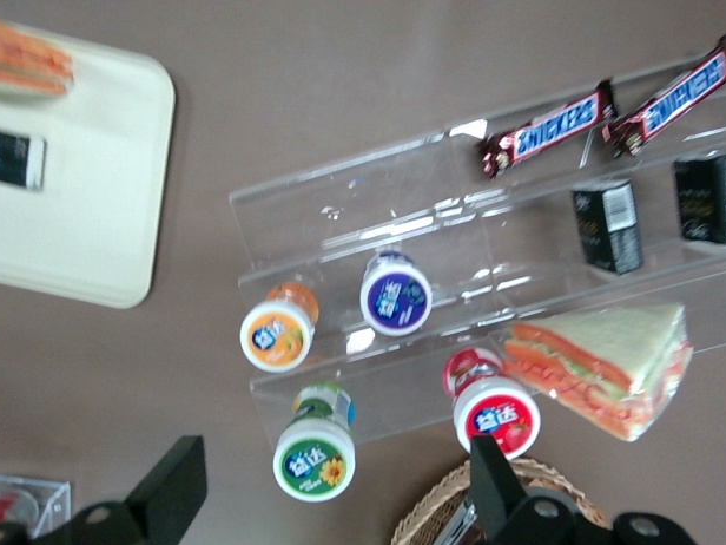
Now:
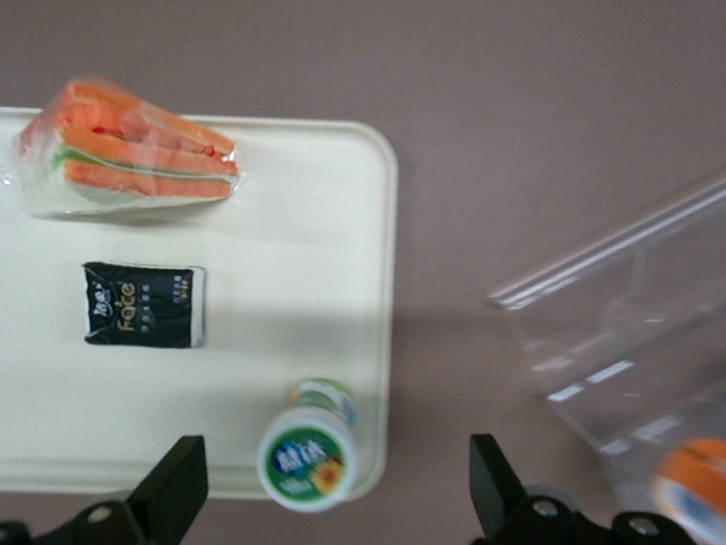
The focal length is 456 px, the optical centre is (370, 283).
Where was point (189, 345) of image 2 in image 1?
[24, 184]
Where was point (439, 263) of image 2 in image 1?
[200, 165]
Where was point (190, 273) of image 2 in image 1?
[28, 140]
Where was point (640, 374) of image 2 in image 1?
[325, 262]
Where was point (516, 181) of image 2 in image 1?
[257, 118]
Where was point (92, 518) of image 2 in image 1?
on the gripper
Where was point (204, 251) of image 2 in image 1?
[48, 129]
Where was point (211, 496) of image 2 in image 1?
[40, 291]
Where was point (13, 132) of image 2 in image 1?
out of view
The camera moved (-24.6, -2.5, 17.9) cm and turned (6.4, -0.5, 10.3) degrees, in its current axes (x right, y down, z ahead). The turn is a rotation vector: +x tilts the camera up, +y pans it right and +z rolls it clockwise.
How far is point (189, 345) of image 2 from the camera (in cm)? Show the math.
In image 1: (24, 184)
Lens distortion: small
Corrected for the turn = (24, 184) rotated by (-6.4, 0.5, -10.3) degrees = (26, 298)
Parallax in x = 26 - 189 = -163 px
Pixels from centre = 26 - 370 = -344 px
Depth = (focal length * move right - pixels from centre * move ahead) / parallax = (456 * (-24.6) - (-344) * 17.9) / (-163) = (-11217.6 - (-6157.6)) / (-163) = -5060 / (-163) = 31.0 cm
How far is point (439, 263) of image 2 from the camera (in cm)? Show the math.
In image 1: (200, 165)
Lens distortion: small
Corrected for the turn = (200, 165) rotated by (-6.4, 0.5, -10.3) degrees = (194, 249)
Parallax in x = 194 - 439 = -245 px
Pixels from centre = 194 - 370 = -176 px
Depth = (focal length * move right - pixels from centre * move ahead) / parallax = (456 * (-24.6) - (-176) * 17.9) / (-245) = (-11217.6 - (-3150.4)) / (-245) = -8067.2 / (-245) = 32.9 cm
